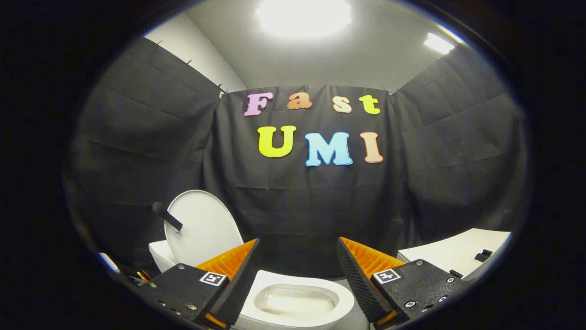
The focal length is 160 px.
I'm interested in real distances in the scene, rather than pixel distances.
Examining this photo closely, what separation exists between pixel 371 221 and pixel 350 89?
140.2 centimetres

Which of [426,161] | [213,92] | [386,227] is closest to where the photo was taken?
[426,161]

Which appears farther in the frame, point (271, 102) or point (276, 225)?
point (271, 102)

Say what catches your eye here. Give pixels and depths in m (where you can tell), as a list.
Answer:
- black cloth wall (302, 206): 1.085 m
- toilet (297, 307)
- smaller lit panel (438, 42)
- small dark fitting (483, 256)

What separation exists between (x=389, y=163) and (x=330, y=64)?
63.49 inches

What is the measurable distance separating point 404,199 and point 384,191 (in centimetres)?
18.6

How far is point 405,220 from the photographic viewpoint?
36.36 inches

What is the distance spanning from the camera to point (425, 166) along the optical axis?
85.1 cm

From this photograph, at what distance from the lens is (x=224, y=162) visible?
3.749ft

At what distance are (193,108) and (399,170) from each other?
1.76 metres

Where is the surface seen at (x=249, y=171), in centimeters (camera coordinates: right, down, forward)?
(-32.7, 5.1, 114.6)

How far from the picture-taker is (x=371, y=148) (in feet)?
3.77

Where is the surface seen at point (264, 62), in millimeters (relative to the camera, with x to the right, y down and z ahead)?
(-403, -1621, 1692)

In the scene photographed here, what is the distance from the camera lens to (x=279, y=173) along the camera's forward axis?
1.15m

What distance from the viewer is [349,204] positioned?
1.07 metres

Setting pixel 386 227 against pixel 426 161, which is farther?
pixel 386 227

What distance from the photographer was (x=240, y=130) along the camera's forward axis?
121.5 cm

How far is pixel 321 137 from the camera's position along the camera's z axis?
1198 millimetres
